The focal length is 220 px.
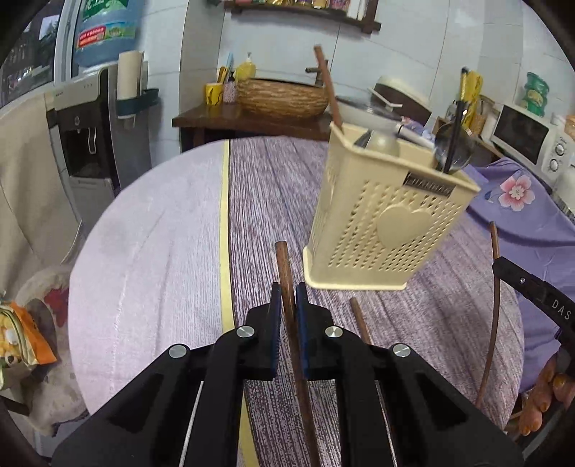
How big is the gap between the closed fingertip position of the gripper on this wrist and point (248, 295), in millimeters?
95

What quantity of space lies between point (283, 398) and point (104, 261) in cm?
24.9

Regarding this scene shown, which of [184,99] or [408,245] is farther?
[184,99]

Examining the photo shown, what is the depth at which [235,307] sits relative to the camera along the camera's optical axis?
0.200 metres

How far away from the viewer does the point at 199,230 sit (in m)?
0.267

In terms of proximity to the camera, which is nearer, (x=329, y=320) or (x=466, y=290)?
(x=329, y=320)

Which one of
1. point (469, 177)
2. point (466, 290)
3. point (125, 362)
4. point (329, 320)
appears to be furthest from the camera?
point (466, 290)

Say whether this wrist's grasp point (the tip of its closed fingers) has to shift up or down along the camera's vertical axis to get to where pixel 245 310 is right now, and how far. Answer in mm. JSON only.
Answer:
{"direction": "down", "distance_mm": 40}

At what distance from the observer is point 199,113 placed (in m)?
0.738

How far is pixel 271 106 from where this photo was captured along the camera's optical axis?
0.687 m

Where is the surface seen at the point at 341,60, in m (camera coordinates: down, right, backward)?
(-0.868, 0.274, -0.849)

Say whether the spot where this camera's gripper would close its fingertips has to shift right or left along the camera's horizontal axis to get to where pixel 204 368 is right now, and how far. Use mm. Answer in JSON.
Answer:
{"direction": "left", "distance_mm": 27}

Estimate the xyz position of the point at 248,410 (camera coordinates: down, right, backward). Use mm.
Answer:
(139, -31, -129)

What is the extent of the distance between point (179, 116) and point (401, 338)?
35.97 inches

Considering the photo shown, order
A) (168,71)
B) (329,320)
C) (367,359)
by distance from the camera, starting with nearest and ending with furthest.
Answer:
(367,359), (329,320), (168,71)

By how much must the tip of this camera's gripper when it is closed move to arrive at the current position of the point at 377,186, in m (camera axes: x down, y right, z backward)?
(-0.067, 0.065, -0.016)

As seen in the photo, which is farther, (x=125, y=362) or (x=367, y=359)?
(x=125, y=362)

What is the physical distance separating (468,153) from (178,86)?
902mm

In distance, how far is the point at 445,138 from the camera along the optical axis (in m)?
0.167

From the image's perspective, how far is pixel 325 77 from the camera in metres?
0.154

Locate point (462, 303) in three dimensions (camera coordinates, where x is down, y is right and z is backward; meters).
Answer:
(0.103, 0.251, -0.232)

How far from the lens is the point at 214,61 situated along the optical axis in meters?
0.815

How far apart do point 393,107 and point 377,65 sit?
0.392 meters

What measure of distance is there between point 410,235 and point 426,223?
0.064 feet

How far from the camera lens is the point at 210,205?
30.6 centimetres

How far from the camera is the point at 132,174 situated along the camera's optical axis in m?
0.726

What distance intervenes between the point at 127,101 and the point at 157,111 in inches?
9.15
